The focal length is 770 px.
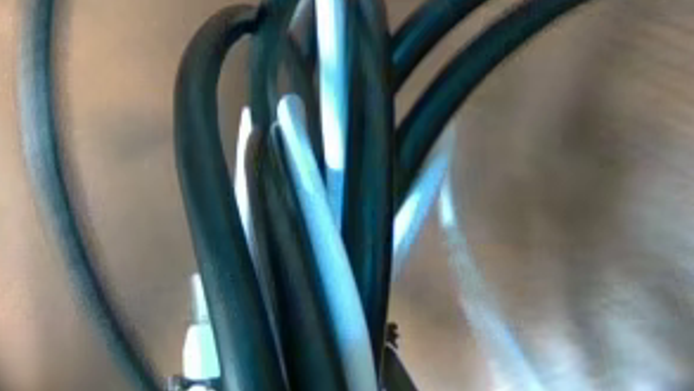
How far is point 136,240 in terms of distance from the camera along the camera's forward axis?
0.325 m

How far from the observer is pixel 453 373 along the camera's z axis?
22.7 cm

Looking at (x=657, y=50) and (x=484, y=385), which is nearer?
(x=657, y=50)

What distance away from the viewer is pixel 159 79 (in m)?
0.320

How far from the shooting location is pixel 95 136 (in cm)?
34.9

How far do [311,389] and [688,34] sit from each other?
0.155 metres

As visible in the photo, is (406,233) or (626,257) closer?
(626,257)

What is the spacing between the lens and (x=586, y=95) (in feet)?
0.674

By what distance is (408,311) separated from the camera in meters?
0.238

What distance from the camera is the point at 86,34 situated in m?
0.358

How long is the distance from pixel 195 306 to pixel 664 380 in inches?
6.69

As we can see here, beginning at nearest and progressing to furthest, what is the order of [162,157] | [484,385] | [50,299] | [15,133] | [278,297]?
1. [278,297]
2. [484,385]
3. [162,157]
4. [50,299]
5. [15,133]

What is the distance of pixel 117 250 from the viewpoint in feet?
1.093

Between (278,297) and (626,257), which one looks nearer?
(278,297)

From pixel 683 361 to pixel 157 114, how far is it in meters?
0.218

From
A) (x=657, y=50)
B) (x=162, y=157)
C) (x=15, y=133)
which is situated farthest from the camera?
(x=15, y=133)

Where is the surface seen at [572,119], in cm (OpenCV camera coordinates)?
(5.9, -2.0, 20.7)

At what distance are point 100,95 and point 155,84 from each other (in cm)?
4.1

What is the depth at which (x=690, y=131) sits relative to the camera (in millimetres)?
189

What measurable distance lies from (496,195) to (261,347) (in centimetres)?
15.6

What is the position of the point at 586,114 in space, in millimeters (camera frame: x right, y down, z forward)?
(62, -21, 205)

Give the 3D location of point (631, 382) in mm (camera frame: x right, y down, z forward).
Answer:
(69, 45, 196)
